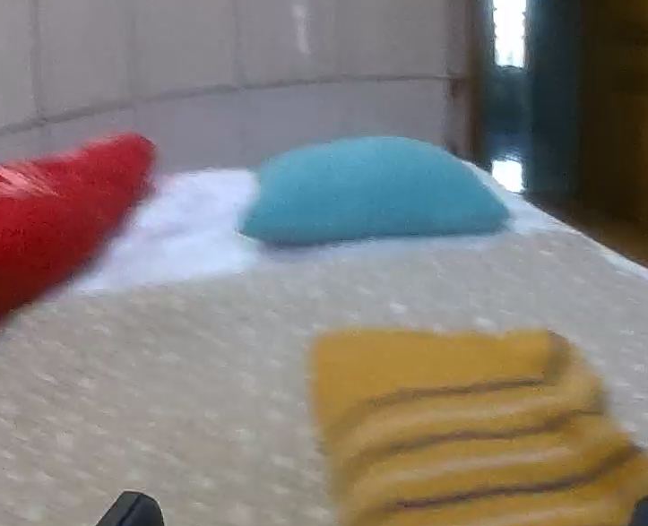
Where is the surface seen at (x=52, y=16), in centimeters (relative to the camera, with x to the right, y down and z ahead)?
(-118.2, -107.9, 199.2)

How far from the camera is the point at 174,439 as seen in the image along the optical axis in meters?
0.411

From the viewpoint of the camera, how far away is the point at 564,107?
2967 millimetres

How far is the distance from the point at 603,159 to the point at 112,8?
264.0 centimetres

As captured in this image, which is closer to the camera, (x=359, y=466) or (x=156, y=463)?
(x=359, y=466)

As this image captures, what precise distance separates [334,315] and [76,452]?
0.298 m

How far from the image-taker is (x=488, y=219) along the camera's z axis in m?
0.827

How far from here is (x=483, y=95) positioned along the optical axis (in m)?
2.826

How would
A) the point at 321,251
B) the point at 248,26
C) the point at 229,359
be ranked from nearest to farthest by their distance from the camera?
the point at 229,359
the point at 321,251
the point at 248,26

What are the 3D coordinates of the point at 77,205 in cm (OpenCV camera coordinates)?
(-41.8, -10.6, 86.5)

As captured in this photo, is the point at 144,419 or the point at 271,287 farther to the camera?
the point at 271,287

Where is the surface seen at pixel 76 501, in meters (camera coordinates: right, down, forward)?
(-0.186, 0.165, 0.346)

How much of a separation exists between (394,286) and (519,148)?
2.688 metres

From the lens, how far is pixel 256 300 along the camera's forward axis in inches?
24.66

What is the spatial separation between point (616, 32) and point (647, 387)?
286.4 centimetres

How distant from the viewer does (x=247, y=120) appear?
2.231 metres

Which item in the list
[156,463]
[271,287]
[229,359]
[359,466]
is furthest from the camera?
[271,287]

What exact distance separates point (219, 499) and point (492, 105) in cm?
295.1

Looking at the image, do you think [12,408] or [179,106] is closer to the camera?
[12,408]

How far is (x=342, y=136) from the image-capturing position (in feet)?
7.473

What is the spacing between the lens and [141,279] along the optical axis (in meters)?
0.786

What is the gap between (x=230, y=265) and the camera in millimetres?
804

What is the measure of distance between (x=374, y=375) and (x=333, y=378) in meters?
0.033
